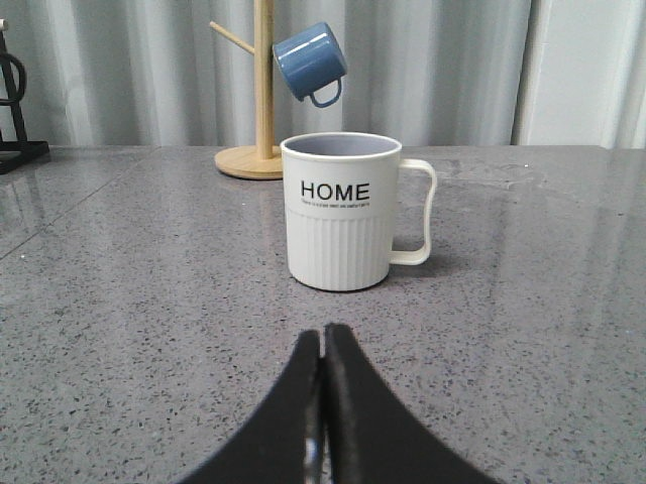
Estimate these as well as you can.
<question>I want to know how far the cup at (340, 211) is from pixel (115, 153).</question>
<answer>Around 51.3cm, point to point.</answer>
<question>how far away is the cup at (340, 211) from the camera in this shot</question>
<answer>31.8cm, roughly.</answer>
<question>Pixel (281, 107) is how far from the camera?</question>
<answer>Maybe 77.1cm.</answer>
